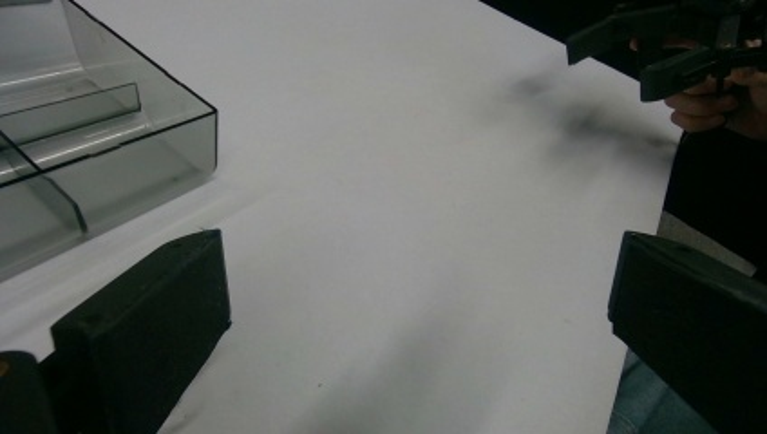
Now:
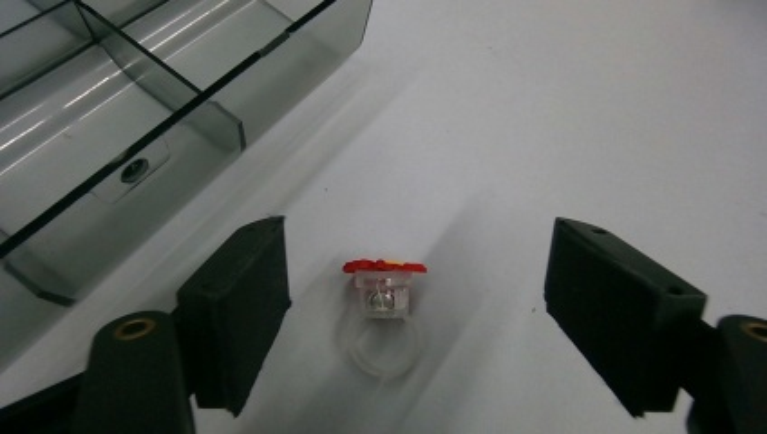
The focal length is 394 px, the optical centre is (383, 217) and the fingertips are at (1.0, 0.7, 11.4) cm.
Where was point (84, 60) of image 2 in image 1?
out of view
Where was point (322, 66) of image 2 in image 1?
[184, 178]
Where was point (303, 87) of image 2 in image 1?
[160, 192]
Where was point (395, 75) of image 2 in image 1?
[252, 192]
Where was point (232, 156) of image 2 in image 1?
[75, 234]
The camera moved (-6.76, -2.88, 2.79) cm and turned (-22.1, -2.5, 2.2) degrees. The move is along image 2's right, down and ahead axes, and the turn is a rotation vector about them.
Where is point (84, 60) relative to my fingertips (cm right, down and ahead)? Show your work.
Same point in image 1: out of view, so can't triangulate
Depth ≈ 12.5 cm
Right of the camera = (x − centre x) × depth / focal length = (84 − 383) × 12.5 / 394 = -9.5 cm
Down from the camera = (y − centre y) × depth / focal length = (60 − 217) × 12.5 / 394 = -5.0 cm
Offset = (right, down, depth) − fingertips = (-9.5, -5.0, 12.5) − (1.0, 0.7, 11.4) = (-10.5, -5.7, 1.1) cm
Between the fingers? no
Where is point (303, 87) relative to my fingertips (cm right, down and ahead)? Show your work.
Same point in image 1: (160, 192)
Lens distortion: small
Without the rotation = (160, 192) rotated by (22.1, 2.5, -2.2) degrees = (157, 39)
Disparity in x = 157 − 303 = -146 px
Pixels from centre = 157 − 383 = -226 px
Depth = (focal length × move right − pixels from centre × move ahead) / disparity = (394 × (-6.76) − (-226) × 2.79) / (-146) = (-2663.44 − (-630.54)) / (-146) = -2032.9 / (-146) = 13.9 cm
Right of the camera = (x − centre x) × depth / focal length = (303 − 383) × 13.9 / 394 = -2.8 cm
Down from the camera = (y − centre y) × depth / focal length = (87 − 217) × 13.9 / 394 = -4.6 cm
Offset = (right, down, depth) − fingertips = (-2.8, -4.6, 13.9) − (1.0, 0.7, 11.4) = (-3.8, -5.3, 2.5) cm
Between the fingers? no
